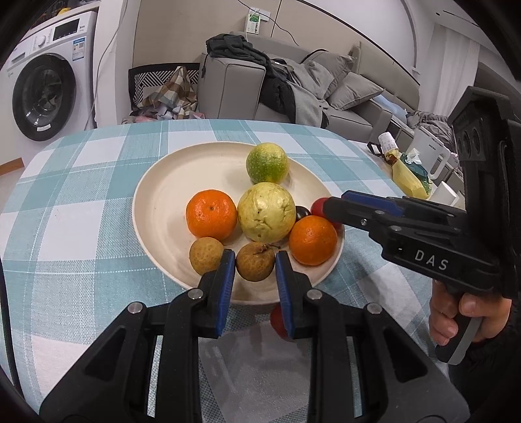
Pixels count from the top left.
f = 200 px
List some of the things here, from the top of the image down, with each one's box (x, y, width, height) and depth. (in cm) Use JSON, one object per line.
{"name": "gray sofa", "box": [197, 34, 222, 108], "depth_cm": 74.7}
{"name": "black jacket", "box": [206, 34, 79, 46], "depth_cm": 70.4}
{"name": "gray pillow", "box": [303, 51, 51, 47], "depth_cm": 101.7}
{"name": "gray pillow", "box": [327, 73, 57, 38], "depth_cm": 114.2}
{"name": "beige round plate", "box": [132, 142, 212, 163], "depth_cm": 18.1}
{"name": "green lime", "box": [246, 143, 43, 41], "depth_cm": 20.0}
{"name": "yellow plastic bag", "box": [392, 158, 36, 41], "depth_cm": 50.2}
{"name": "dark purple grape", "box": [296, 206, 15, 16], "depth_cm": 17.7}
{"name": "red cherry tomato", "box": [270, 303, 18, 36], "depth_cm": 11.1}

